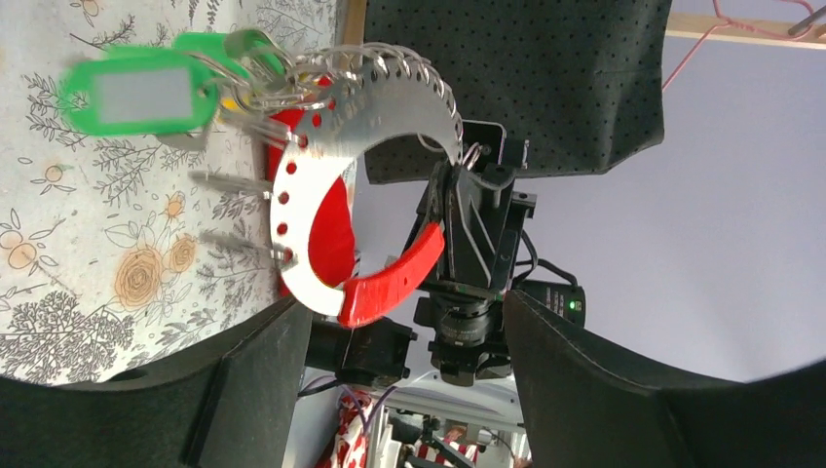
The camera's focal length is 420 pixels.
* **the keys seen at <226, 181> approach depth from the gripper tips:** 7 in
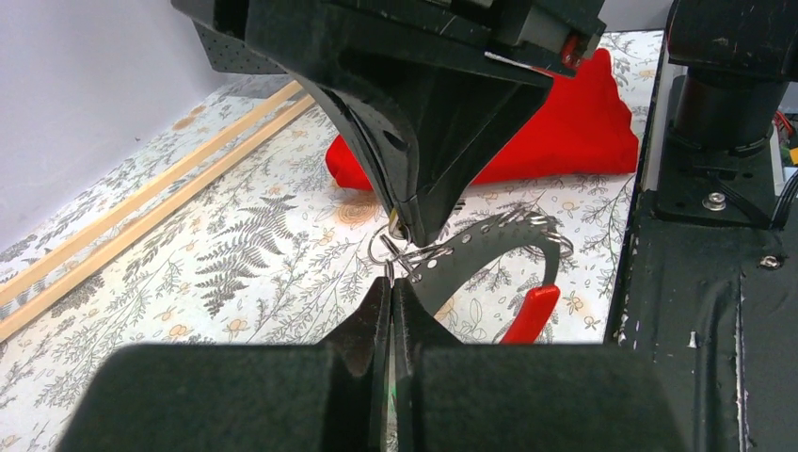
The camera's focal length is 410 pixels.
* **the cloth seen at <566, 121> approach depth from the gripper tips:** 8 in
